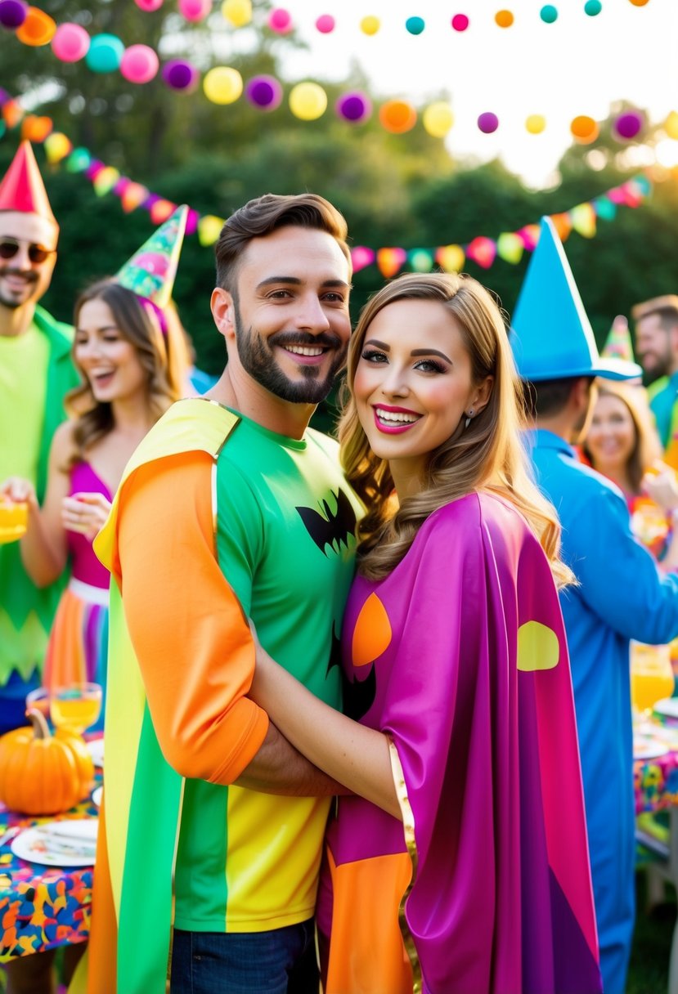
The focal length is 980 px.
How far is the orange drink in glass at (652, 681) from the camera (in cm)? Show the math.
Endpoints: (641, 643), (643, 711)
True span: about 24.4 cm
Span in pixels = sqrt((643 - 641)^2 + (711 - 643)^2) = 68 px
Depth = focal length * true span / span in pixels = 980 * 24.4 / 68 = 351.6 cm
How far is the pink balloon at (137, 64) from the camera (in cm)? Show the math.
Endpoints: (119, 64), (159, 64)
True span: about 19.5 cm
Span in pixels = 159 - 119 = 40 px
Depth = focal length * true span / span in pixels = 980 * 19.5 / 40 = 477.8 cm
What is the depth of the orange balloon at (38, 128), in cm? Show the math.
Endpoints: (20, 128), (52, 128)
True span: about 19.5 cm
Span in pixels = 52 - 20 = 32 px
Depth = focal length * true span / span in pixels = 980 * 19.5 / 32 = 597.2 cm
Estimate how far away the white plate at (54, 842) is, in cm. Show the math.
Endpoints: (11, 843), (96, 843)
True span: about 20.2 cm
Span in pixels = 96 - 11 = 85 px
Depth = focal length * true span / span in pixels = 980 * 20.2 / 85 = 232.9 cm
